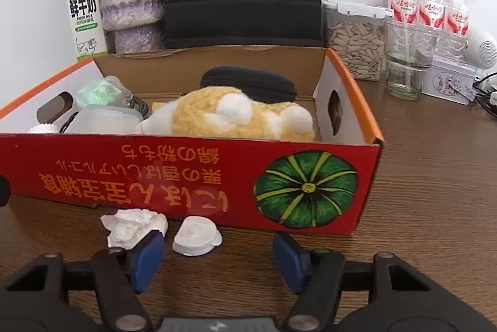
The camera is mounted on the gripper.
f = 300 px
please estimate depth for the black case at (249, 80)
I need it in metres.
It's roughly 0.192 metres from the lens.
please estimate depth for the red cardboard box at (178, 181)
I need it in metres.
It's roughly 0.171 metres from the lens.
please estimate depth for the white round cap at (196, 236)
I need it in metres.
It's roughly 0.174 metres from the lens.
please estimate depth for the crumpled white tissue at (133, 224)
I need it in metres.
It's roughly 0.169 metres from the lens.
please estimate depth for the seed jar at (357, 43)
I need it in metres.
It's roughly 0.386 metres from the lens.
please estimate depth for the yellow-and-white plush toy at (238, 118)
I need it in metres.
It's roughly 0.159 metres from the lens.
